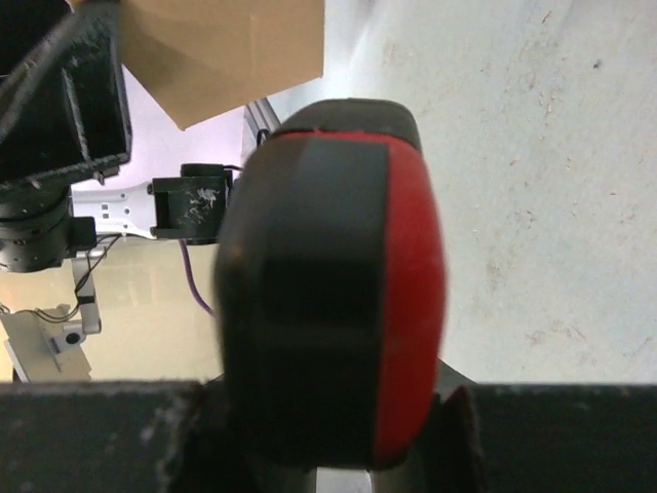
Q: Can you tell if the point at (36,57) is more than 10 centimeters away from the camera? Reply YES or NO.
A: YES
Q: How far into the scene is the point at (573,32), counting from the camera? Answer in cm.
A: ~17 centimeters
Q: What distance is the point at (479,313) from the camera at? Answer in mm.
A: ~239 millimeters
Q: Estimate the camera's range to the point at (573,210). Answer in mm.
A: ~180 millimeters
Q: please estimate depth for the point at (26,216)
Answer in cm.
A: ~27 centimeters
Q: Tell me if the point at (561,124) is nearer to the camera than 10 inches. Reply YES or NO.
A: YES
